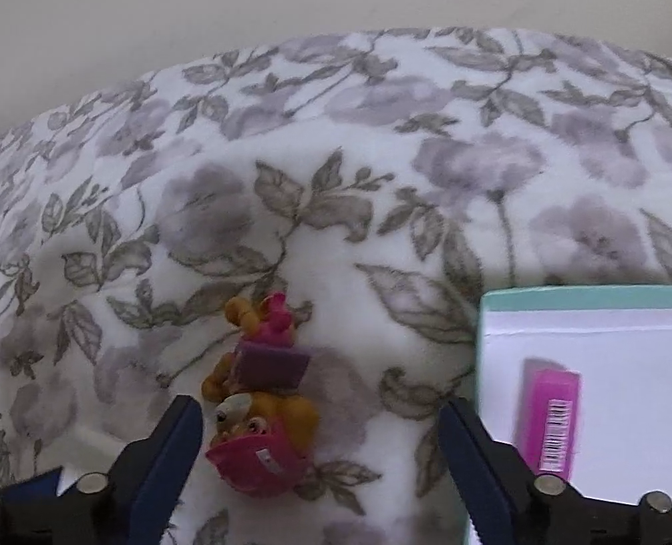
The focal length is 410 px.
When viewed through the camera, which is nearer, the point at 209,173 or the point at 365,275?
the point at 365,275

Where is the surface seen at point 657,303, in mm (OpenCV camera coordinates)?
(131, 10, 129)

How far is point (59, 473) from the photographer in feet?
0.470

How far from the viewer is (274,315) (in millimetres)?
152

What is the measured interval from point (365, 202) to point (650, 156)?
175mm

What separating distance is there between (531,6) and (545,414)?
308 mm

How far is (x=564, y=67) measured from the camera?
9.08 inches

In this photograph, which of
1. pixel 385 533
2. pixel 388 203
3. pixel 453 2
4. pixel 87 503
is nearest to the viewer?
pixel 87 503

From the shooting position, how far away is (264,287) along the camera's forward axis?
0.638 ft

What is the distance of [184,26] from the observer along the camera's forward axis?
1.043 ft

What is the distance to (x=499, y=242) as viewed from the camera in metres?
0.178

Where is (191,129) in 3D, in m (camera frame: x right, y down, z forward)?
(-0.104, -0.105, 0.275)

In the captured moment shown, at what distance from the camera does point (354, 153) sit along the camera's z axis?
0.222m

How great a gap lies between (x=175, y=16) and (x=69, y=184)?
184 millimetres

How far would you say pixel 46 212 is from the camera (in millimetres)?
280

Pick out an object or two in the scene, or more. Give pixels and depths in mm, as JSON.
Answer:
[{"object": "pink tube", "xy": [554, 416], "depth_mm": 127}, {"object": "teal-rimmed white box", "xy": [644, 296], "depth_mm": 128}]

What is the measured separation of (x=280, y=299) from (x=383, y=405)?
59mm

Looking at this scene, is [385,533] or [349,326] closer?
[385,533]
